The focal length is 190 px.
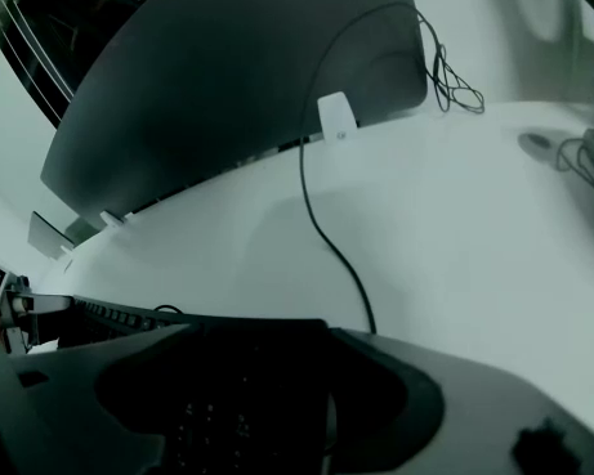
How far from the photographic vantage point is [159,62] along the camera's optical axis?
5.45 inches

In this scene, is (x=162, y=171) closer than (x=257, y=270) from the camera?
No

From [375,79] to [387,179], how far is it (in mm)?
122

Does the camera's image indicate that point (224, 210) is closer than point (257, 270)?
No

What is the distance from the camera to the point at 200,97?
0.182 m

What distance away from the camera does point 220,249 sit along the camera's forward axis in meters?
0.180

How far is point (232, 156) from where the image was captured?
25.4 cm

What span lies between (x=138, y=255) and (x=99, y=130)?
220mm

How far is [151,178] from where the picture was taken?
0.906ft

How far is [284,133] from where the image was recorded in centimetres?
22.9

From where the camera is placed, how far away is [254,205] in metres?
0.204

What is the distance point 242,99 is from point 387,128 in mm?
175

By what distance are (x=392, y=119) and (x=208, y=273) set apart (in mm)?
281

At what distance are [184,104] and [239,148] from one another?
0.093 metres

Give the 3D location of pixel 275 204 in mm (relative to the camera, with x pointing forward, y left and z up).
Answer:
(194, 22, 34)

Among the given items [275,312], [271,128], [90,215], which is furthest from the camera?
[90,215]

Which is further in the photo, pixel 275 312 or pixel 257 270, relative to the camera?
pixel 257 270

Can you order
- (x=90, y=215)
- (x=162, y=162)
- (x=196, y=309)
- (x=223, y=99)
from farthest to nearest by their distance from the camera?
(x=90, y=215) → (x=162, y=162) → (x=223, y=99) → (x=196, y=309)

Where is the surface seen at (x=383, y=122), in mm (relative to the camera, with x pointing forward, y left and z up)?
(216, -112, 141)

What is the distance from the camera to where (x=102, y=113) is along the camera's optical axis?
0.168 metres

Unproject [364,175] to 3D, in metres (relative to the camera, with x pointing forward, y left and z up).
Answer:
(0.174, -0.063, 0.057)

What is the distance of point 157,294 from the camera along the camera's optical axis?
0.173 meters

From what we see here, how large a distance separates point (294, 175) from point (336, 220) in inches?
3.45
